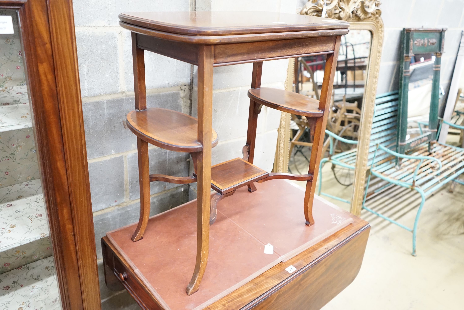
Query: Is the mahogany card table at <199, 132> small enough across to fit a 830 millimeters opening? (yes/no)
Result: yes
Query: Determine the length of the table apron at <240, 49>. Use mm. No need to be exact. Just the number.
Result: 499
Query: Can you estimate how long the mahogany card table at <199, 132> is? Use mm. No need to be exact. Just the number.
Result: 796
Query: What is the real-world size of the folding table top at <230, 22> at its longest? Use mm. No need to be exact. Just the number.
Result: 587
